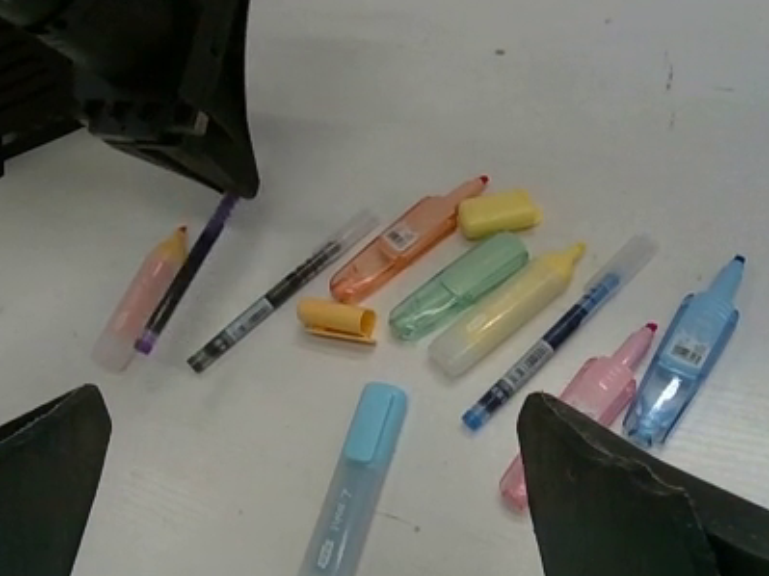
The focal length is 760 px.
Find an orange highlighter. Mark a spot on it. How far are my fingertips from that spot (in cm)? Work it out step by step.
Where the fingertips would meet: pixel (311, 408), depth ≈ 14.9 cm
Orange highlighter: pixel (430, 220), depth ≈ 43.4 cm
Forward = object depth − fingertip depth = 43.4 − 14.9 = 28.5 cm
Right of the fingertips ≈ 5.6 cm
Down from the fingertips ≈ -7.6 cm
Total distance = √(forward² + right² + down²) = √(28.5² + 5.6² + (-7.6)²) = 30.0 cm
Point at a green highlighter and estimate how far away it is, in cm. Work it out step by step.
Location: (500, 255)
Edge pixels: (393, 331), (521, 241)
Size in pixels = √((521 − 393)² + (331 − 241)²) = 156 px
Physical size ≈ 8.5 cm
Distance from the camera = focal length × physical size ÷ size in pixels = 760 × 8.5 ÷ 156 = 41.4 cm
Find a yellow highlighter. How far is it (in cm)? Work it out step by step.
Location: (511, 307)
Edge pixels: (438, 365), (585, 247)
Size in pixels = √((585 − 438)² + (365 − 247)²) = 189 px
Physical size ≈ 10.4 cm
Distance from the camera = focal length × physical size ÷ size in pixels = 760 × 10.4 ÷ 189 = 41.8 cm
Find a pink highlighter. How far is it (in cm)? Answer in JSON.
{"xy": [602, 388], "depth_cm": 35.6}
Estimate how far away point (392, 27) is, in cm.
55.2
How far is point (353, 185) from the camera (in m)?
0.478
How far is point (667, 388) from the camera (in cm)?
35.0
